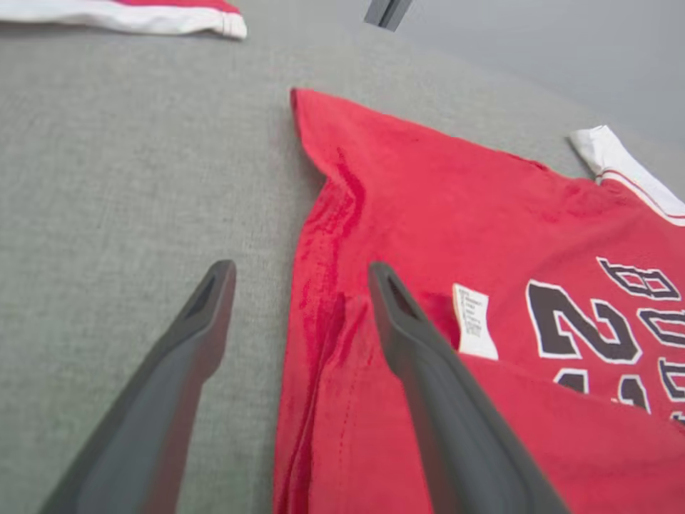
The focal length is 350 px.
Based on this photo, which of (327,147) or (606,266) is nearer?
(327,147)

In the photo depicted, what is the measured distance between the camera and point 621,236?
26.7 centimetres

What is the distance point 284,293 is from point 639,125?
98.8 centimetres

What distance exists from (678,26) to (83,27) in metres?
0.91

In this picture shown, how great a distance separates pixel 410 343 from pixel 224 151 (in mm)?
146

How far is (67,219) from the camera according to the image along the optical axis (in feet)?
0.44

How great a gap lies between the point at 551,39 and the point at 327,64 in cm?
60.2

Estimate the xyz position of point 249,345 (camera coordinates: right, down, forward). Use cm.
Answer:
(-3.8, 3.6, 14.0)

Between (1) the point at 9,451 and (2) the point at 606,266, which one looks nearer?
(1) the point at 9,451

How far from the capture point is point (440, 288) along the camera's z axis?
18.7 cm

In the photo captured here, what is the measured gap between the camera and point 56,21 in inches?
6.70

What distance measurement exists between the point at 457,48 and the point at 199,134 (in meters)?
0.64

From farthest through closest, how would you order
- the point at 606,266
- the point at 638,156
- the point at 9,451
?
the point at 638,156, the point at 606,266, the point at 9,451

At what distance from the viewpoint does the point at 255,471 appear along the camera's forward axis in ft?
0.41

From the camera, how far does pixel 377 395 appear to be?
0.474ft

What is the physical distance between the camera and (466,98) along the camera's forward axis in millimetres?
303

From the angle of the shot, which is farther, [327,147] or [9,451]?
[327,147]

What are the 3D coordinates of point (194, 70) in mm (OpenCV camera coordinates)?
(-89, -113, 198)

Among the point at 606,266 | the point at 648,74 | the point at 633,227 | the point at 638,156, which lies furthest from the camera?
the point at 648,74

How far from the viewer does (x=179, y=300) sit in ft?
0.45

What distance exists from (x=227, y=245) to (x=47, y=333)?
7.5 centimetres

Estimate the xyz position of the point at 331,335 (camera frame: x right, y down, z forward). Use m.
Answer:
(-0.005, 0.033, 0.147)

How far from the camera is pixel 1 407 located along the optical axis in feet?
0.34
